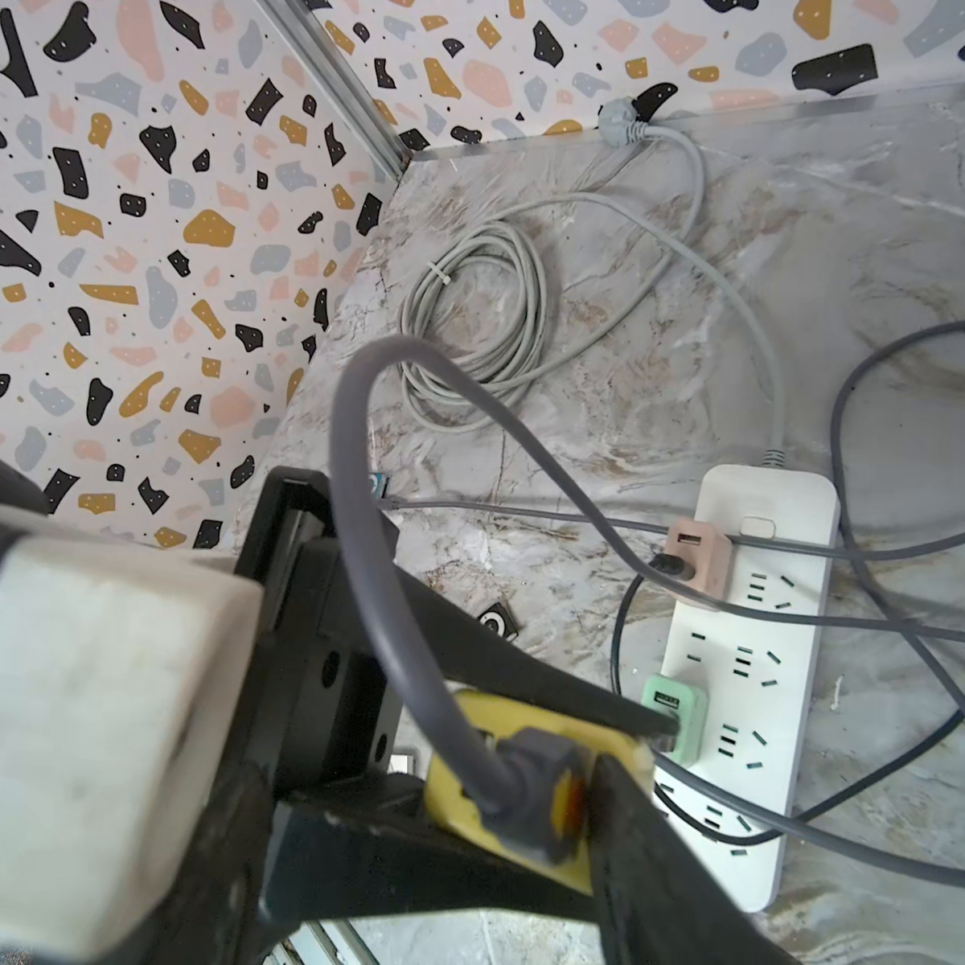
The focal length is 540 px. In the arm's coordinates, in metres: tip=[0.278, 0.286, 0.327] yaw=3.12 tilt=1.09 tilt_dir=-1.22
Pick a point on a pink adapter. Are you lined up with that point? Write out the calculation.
Pink adapter: at (699, 552)
Where the gripper would land, going straight down: (717, 800)
Gap right in the image ≈ 0.025 m (as if seen from straight overhead; perspective puts the point's pixel left of the landing spot)
Gap up in the image ≈ 0.114 m
Image right, in the arm's axes = (cos(yaw), sin(yaw)) = (cos(3.12), sin(3.12)) = (-1.000, 0.022)
Image up, in the arm's axes = (-sin(yaw), cos(yaw)) = (-0.022, -1.000)
Move = gap right × image right + gap up × image up = 0.025 × (-1.000, 0.022) + 0.114 × (-0.022, -1.000) = (-0.028, -0.113) m
Target = tip + move = (0.278, 0.286) + (-0.028, -0.113) = (0.250, 0.173) m
Length of the move = √((-0.028)² + (-0.113)²) = 0.116 m
Lined up (within 0.02 m)? 0.116 ≥ 0.02, so no
